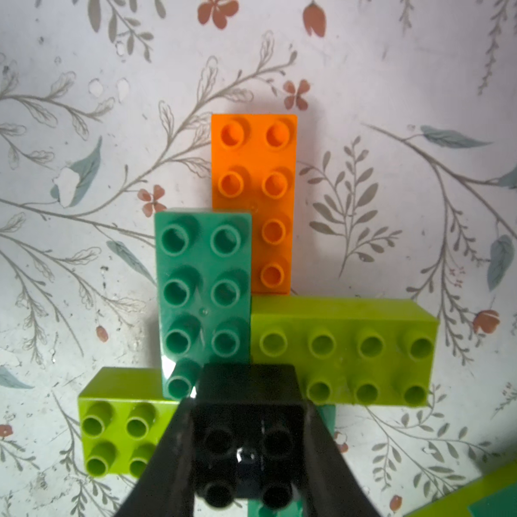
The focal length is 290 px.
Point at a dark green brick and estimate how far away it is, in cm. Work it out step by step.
Position in the image: (202, 287)
Opposite edges: (158, 304), (250, 304)
Size in the image = 250 − 158 = 92 px
Real size ≈ 3.0 cm
Distance = focal length × real size ÷ size in the image = 290 × 3.0 ÷ 92 = 9.5 cm
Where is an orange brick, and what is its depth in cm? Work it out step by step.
Position in the image: (253, 179)
Opposite edges: (212, 203), (294, 205)
Size in the image = √((294 − 212)² + (205 − 203)²) = 82 px
Real size ≈ 3.0 cm
Distance = focal length × real size ÷ size in the image = 290 × 3.0 ÷ 82 = 10.6 cm
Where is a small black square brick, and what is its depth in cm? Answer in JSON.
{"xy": [247, 465], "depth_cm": 8.0}
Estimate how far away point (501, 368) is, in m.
0.138
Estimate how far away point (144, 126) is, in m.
0.127
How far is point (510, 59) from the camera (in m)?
0.114
